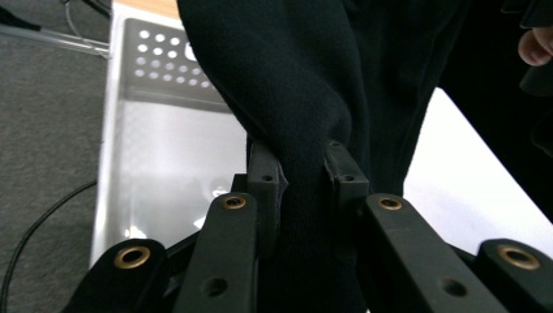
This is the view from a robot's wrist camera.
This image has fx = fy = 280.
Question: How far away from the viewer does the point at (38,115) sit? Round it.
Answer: 93 cm

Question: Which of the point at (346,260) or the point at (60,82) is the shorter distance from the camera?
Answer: the point at (346,260)

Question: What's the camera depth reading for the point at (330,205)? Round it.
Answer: 9 cm

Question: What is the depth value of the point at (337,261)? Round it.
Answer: 9 cm

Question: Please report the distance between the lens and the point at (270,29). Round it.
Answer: 12 cm

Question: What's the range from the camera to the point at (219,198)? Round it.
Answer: 8 cm

